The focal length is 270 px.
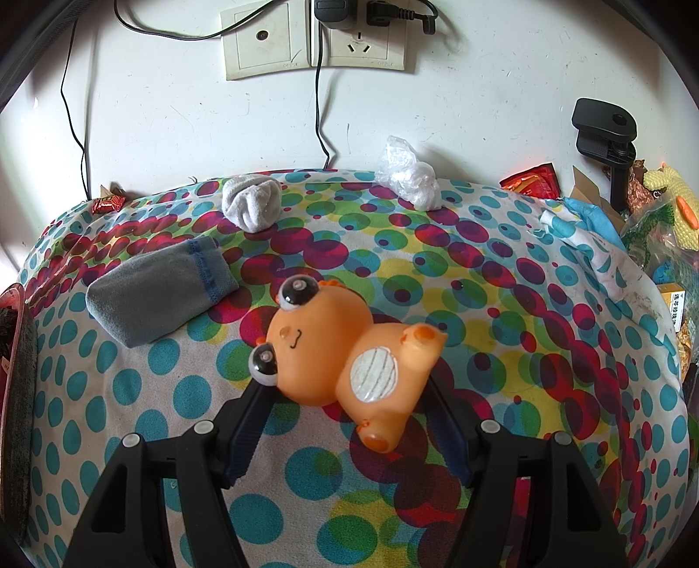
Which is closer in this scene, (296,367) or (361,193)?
(296,367)

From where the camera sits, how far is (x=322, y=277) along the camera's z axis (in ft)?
0.552

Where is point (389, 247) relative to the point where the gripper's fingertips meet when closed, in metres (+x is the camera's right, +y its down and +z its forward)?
(0.030, -0.076, 0.057)

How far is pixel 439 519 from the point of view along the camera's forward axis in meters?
0.081

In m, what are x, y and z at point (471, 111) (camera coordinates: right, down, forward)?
(0.130, -0.196, 0.201)

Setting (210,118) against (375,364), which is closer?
(375,364)

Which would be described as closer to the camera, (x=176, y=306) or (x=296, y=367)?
(x=296, y=367)

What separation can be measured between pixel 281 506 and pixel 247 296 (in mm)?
120

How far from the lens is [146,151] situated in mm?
225

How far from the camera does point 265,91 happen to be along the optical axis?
0.195m

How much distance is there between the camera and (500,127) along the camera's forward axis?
209 mm

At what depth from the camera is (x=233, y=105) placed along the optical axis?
0.666 ft

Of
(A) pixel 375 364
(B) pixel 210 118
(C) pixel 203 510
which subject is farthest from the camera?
(B) pixel 210 118

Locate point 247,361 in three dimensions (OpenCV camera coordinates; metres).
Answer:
(-0.051, 0.031, 0.132)

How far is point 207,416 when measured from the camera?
0.367ft

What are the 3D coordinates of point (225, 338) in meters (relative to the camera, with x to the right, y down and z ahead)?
(-0.068, 0.021, 0.140)

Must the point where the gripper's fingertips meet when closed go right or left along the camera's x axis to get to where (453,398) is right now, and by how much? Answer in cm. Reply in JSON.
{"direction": "right", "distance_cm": 3.9}

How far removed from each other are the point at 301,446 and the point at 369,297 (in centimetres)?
9.2

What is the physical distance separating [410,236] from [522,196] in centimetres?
19.0

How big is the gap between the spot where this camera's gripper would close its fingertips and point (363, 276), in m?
0.067

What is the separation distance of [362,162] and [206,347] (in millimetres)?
236

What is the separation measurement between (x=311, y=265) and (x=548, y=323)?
16.7 cm

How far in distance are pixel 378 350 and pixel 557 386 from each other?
0.396ft

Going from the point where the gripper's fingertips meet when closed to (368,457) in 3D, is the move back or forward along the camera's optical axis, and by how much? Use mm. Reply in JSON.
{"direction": "back", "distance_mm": 27}

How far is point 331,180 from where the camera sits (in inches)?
9.82

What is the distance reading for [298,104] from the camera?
0.685ft

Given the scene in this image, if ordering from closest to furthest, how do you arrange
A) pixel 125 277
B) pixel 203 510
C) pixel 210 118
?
pixel 203 510
pixel 125 277
pixel 210 118
